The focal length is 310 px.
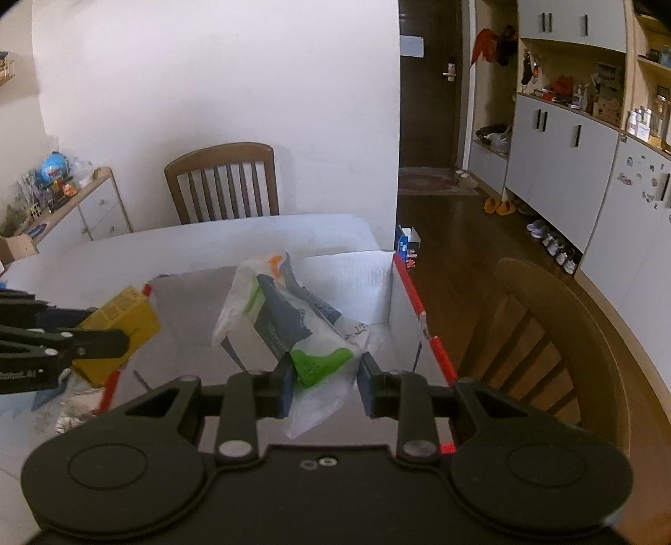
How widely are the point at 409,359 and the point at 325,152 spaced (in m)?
1.087

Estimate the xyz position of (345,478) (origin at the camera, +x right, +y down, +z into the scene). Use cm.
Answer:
(0.3, 3.5, 5.0)

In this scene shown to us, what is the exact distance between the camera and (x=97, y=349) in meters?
0.143

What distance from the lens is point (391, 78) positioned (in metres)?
0.996

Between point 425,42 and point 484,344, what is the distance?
271.5cm

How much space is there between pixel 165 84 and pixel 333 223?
0.973 meters

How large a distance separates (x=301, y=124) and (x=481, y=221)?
1.534 m

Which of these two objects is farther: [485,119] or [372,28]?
[485,119]

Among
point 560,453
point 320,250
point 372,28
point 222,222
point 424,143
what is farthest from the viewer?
point 424,143

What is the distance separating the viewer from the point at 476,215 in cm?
210.8

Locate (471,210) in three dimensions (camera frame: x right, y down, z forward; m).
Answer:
(1.077, -0.585, 2.154)

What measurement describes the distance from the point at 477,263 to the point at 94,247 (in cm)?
177.0

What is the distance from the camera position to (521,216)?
209.1 cm

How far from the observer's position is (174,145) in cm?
106.9

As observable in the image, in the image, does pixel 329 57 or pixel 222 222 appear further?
pixel 329 57

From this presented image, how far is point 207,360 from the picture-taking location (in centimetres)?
34.4

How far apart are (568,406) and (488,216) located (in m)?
2.054

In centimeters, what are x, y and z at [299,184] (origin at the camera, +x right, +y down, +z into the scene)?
(-12.3, -43.2, 125.6)

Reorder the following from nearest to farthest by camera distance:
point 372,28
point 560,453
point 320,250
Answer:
point 560,453
point 320,250
point 372,28

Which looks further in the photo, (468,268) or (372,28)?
(468,268)

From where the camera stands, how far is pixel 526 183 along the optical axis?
67.74 inches

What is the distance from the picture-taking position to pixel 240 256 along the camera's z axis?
0.525 meters

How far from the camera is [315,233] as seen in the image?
566mm
